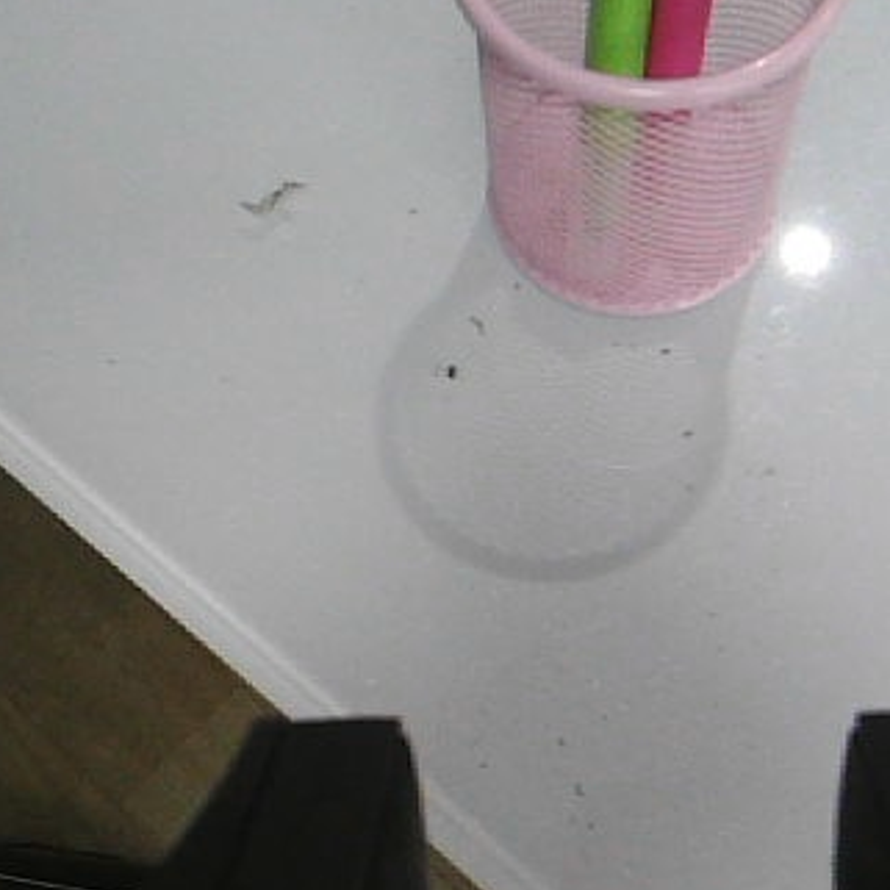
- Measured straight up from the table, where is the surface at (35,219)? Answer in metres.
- About 0.000 m
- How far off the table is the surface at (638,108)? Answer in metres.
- About 0.095 m
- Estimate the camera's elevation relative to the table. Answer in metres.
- About 0.329 m
